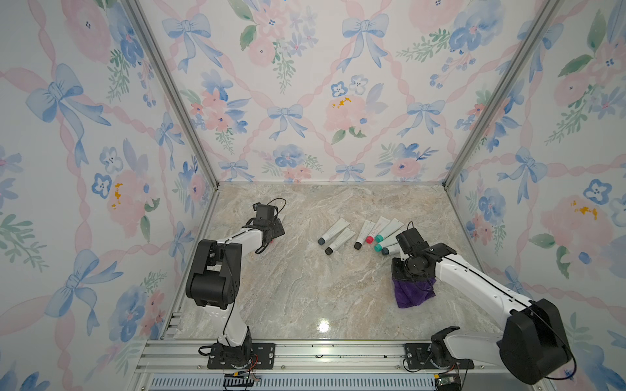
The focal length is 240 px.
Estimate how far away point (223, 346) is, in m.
0.646
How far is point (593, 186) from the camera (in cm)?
60.1
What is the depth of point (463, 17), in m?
0.741
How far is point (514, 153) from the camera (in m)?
0.849
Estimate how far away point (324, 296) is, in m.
0.877
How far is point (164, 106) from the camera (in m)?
0.877
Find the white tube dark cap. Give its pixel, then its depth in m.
(348, 234), 1.035 m
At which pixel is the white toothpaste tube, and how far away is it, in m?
(394, 224), 1.071 m
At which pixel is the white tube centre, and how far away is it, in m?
(342, 224), 1.075 m
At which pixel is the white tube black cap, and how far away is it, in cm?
(358, 244), 98.7 cm
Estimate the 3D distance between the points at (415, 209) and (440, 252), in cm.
56.2
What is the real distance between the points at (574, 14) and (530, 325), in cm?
82.8
